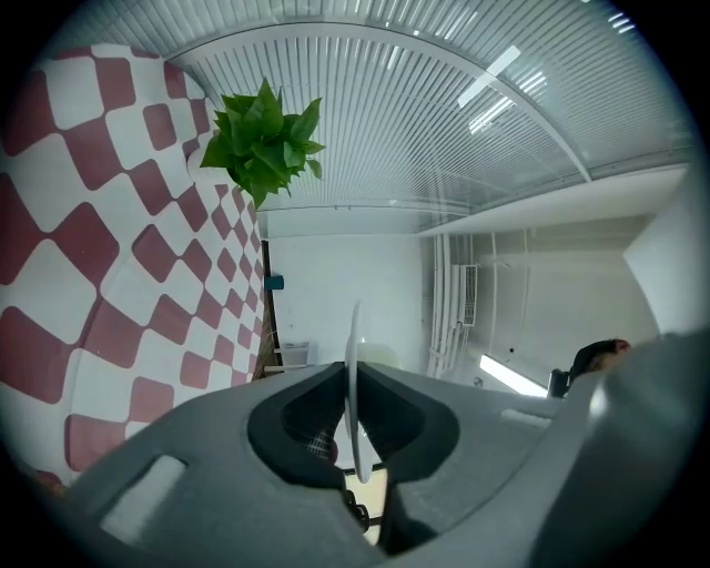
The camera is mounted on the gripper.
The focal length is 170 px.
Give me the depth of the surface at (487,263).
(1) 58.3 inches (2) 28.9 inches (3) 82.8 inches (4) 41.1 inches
(3) 82.8 inches
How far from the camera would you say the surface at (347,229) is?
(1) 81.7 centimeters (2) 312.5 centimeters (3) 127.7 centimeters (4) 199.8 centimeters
(4) 199.8 centimeters
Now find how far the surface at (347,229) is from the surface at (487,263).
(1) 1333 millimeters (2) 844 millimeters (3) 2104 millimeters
(3) 2104 millimeters
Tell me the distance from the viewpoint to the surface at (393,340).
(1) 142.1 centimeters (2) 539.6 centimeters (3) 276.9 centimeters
(3) 276.9 centimeters
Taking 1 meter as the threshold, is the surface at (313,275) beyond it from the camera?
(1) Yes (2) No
(1) Yes
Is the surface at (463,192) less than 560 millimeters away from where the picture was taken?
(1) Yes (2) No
(2) No
